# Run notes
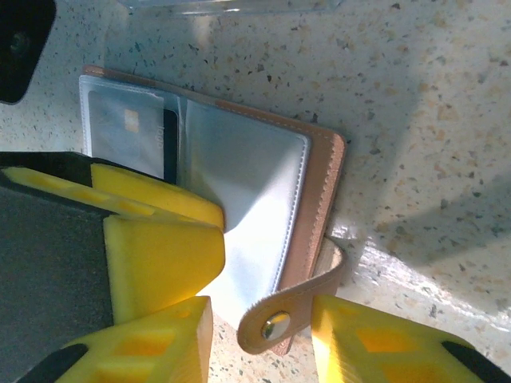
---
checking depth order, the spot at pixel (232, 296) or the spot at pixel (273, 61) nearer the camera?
The spot at pixel (273, 61) is closest.

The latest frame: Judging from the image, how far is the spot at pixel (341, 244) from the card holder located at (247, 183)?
Around 4.5 cm, point to point.

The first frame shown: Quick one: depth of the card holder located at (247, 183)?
That's 13.3 cm.

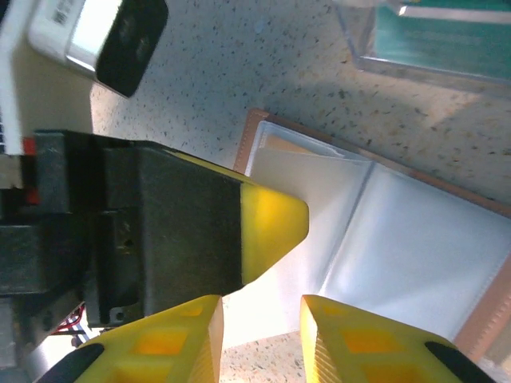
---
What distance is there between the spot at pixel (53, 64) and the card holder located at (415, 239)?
~16.7 cm

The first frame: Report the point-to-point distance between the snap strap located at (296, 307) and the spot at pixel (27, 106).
Best guess: 27.6 cm.

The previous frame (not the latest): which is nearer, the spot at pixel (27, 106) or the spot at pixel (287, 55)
The spot at pixel (287, 55).

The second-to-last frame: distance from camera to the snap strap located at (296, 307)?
Depth: 9.3 cm.

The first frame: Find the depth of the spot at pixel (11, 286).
The camera is 7.1 cm from the spot at pixel (11, 286).

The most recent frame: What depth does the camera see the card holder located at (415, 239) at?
That's 14.8 cm.

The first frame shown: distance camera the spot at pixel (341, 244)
11.8 cm, roughly.

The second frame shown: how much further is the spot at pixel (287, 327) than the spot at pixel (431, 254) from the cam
Close to 5.7 cm.

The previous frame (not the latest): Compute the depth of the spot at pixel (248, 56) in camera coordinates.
12.2 cm from the camera.

